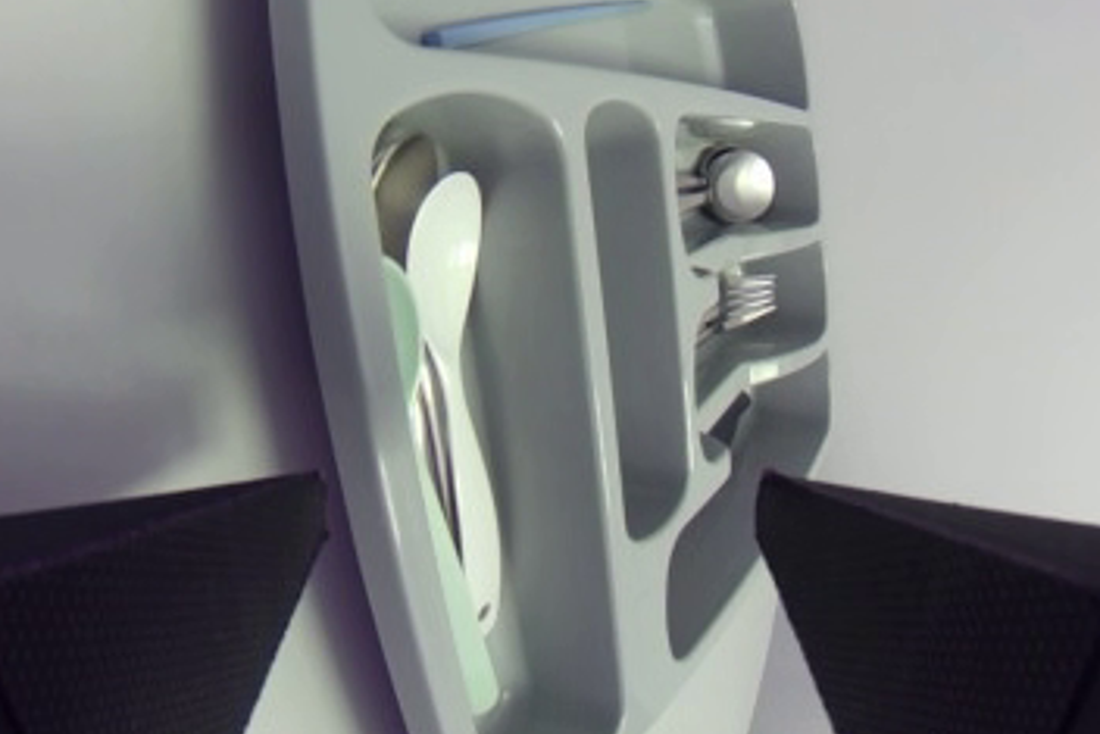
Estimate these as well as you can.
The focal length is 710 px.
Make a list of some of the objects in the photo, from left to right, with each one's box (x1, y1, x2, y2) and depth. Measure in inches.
metal spoon: [372, 134, 444, 265], 5.8 in
white plastic spoon: [406, 172, 503, 634], 6.3 in
metal spoon: [678, 147, 775, 225], 14.5 in
metal fork: [697, 265, 778, 344], 15.5 in

